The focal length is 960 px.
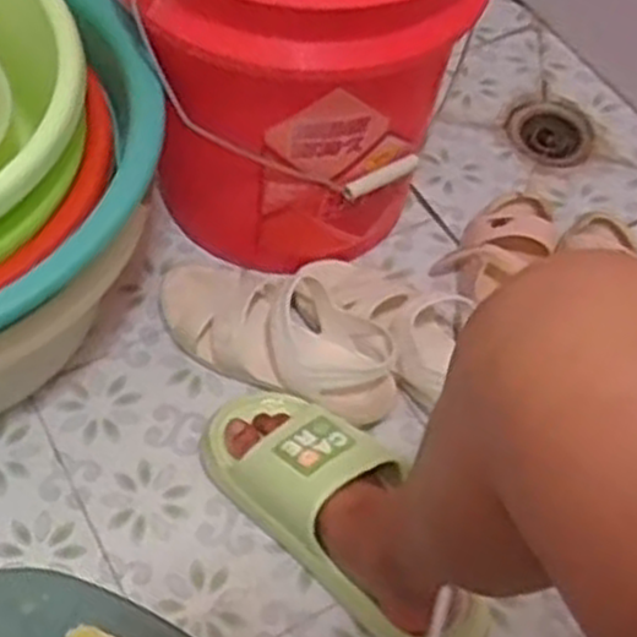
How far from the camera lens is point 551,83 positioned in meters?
1.224

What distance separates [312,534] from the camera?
30.54 inches

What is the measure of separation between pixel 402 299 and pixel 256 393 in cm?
16.5

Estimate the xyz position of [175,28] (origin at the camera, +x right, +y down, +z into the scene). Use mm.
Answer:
(-110, -223, 735)

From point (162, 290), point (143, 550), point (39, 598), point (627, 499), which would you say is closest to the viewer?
point (627, 499)

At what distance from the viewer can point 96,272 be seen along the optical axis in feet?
2.513

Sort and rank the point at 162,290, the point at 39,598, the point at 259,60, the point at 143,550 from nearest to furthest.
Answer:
1. the point at 39,598
2. the point at 259,60
3. the point at 143,550
4. the point at 162,290

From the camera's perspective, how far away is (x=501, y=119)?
3.882 ft

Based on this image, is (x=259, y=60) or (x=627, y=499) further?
(x=259, y=60)

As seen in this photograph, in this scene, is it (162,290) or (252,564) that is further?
(162,290)

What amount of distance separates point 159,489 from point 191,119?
0.317 m

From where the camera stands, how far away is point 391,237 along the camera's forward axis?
1038 millimetres

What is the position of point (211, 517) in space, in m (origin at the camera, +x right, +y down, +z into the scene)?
(-0.092, 0.170, 0.825)

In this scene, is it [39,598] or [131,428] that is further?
[131,428]

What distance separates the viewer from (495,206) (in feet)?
3.401

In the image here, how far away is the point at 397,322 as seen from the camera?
869 millimetres

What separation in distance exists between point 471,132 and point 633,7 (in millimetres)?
278

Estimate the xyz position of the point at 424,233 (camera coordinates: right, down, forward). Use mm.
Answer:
(113, -91, 1036)

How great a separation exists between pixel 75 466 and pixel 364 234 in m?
0.361

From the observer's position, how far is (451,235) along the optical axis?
3.398 ft

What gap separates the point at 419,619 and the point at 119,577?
9.67 inches

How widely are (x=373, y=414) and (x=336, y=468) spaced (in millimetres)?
109

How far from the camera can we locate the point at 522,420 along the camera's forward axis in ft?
1.190
